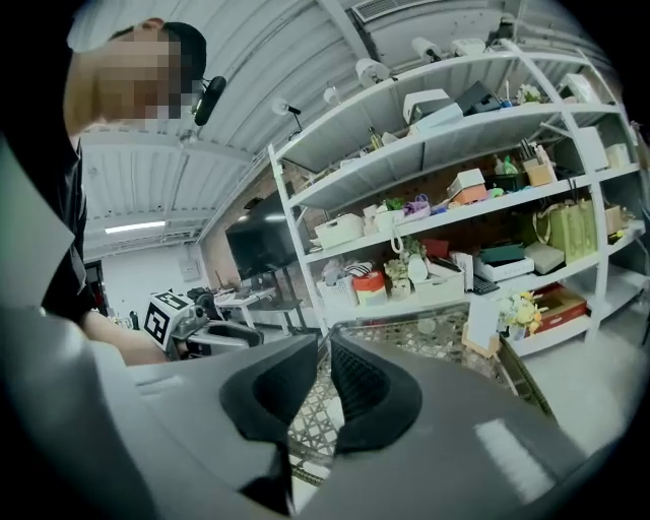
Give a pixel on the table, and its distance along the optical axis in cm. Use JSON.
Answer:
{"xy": [447, 336], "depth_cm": 37.6}

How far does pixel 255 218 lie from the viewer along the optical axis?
144.1cm

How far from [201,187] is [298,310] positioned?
269.3 centimetres

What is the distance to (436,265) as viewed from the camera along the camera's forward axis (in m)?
0.615

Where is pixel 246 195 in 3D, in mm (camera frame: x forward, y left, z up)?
(2216, 1303, 1037)

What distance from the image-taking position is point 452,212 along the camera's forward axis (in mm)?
550

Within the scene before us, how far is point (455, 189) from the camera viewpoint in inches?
25.38

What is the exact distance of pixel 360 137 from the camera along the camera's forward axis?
1.005 m

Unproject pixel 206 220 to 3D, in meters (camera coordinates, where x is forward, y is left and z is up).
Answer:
(3.160, 2.955, 0.952)

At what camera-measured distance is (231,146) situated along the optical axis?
5.256 feet

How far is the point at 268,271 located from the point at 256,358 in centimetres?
155.7

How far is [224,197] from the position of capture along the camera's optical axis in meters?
2.611

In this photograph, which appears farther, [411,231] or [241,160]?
[241,160]

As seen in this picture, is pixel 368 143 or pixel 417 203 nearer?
pixel 417 203

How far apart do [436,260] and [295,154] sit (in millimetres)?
1167

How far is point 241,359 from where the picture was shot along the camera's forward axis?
0.203 ft

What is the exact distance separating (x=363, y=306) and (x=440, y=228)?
0.863m
